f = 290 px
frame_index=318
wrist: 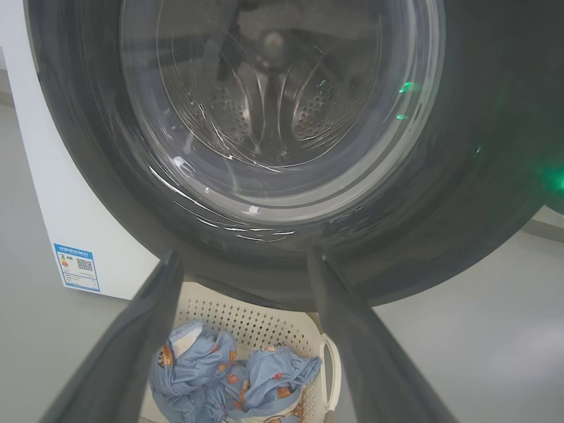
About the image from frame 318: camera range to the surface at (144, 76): 0.326 meters
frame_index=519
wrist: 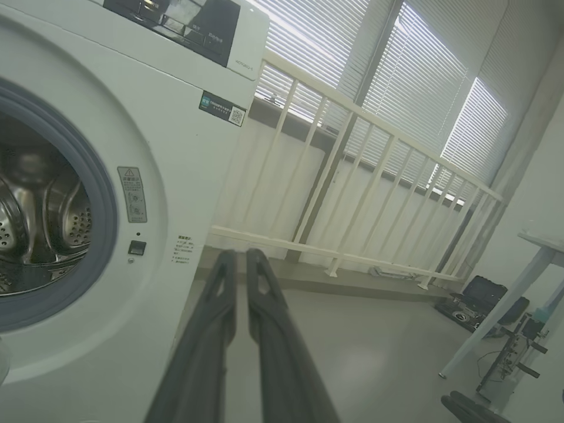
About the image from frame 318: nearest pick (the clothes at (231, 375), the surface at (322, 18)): The surface at (322, 18)
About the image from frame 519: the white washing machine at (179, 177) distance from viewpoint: 0.388 meters
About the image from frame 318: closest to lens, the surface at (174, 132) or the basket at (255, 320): The surface at (174, 132)
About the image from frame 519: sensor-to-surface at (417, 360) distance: 1.405 meters
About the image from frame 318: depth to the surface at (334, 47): 0.336 meters
